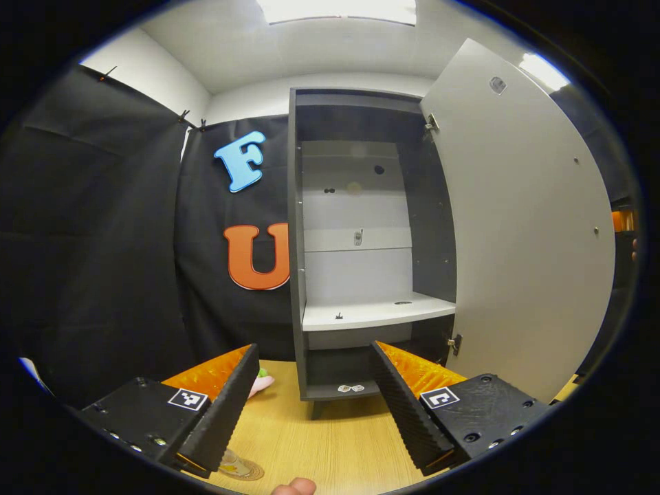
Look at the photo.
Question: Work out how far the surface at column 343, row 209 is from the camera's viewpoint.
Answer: 67.7 centimeters.

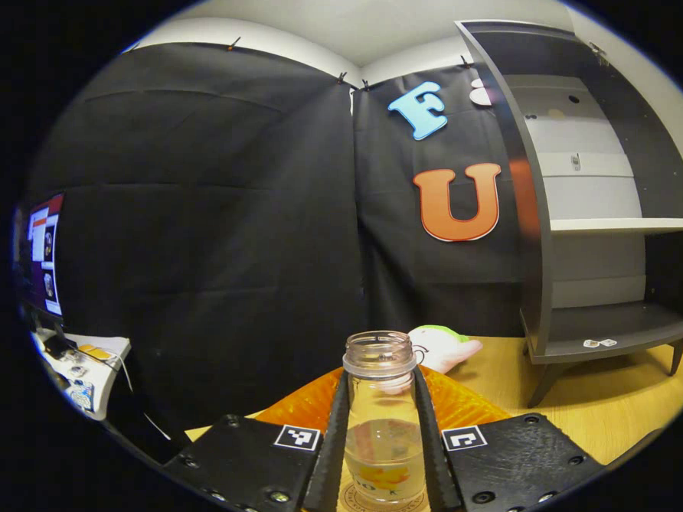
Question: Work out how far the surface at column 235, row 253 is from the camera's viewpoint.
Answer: 70.4 centimeters.

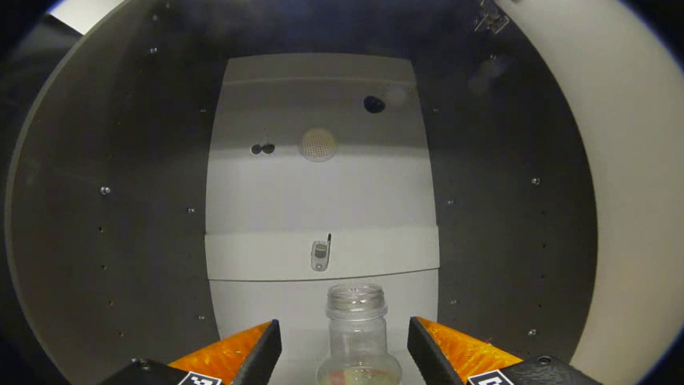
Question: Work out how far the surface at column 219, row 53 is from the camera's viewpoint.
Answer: 33.6 centimeters.

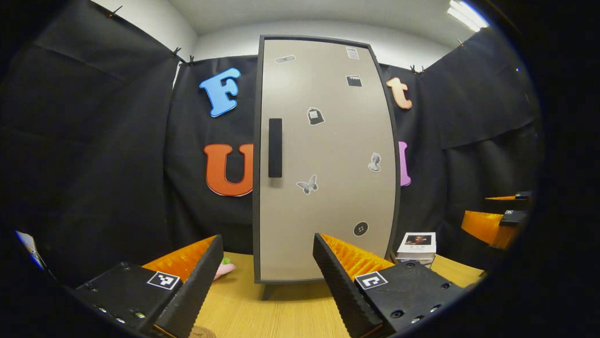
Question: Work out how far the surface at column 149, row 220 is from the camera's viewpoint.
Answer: 62.6 centimeters.

